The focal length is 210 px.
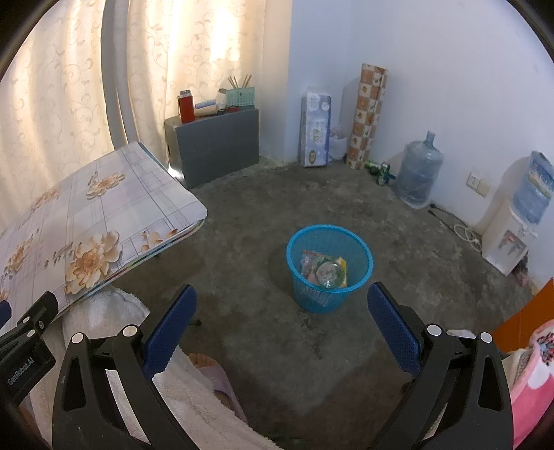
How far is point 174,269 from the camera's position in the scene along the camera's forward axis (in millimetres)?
731

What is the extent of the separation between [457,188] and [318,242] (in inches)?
42.47

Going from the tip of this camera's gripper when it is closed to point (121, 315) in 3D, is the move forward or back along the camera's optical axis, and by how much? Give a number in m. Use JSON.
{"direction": "forward", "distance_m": 0.060}

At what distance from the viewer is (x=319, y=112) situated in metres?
1.159

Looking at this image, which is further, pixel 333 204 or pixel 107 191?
pixel 333 204

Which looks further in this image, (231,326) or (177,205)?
(231,326)

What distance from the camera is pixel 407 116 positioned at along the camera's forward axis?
3.439ft

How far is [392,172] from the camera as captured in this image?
1.312m

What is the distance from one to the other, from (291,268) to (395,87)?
4.268ft

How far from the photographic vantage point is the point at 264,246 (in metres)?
0.846

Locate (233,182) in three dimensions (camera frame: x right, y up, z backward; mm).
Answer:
(-292, 257, -1201)

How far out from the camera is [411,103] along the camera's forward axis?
98.2cm

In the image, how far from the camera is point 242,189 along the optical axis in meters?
1.150

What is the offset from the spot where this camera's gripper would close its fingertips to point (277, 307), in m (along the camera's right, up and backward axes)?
(-0.020, -0.221, -0.524)

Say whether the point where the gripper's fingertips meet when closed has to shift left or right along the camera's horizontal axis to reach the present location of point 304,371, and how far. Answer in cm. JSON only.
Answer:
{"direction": "right", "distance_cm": 5.7}

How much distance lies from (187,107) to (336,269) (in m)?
1.033

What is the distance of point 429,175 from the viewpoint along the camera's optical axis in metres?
0.982

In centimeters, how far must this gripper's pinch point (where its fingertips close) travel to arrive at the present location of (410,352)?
8.5

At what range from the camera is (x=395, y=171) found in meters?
1.295

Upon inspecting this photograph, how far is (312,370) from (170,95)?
147.2 centimetres

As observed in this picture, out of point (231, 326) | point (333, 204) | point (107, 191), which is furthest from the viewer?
point (333, 204)

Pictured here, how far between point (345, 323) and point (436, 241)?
69.7 cm

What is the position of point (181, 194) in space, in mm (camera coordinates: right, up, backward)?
(-162, 53, -310)

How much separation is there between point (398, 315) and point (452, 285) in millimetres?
954

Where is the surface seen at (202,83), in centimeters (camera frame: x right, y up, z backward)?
(-51.2, 90.5, -105.2)

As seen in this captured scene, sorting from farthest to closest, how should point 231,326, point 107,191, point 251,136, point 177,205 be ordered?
point 251,136
point 231,326
point 107,191
point 177,205

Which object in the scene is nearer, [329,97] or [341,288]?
[341,288]
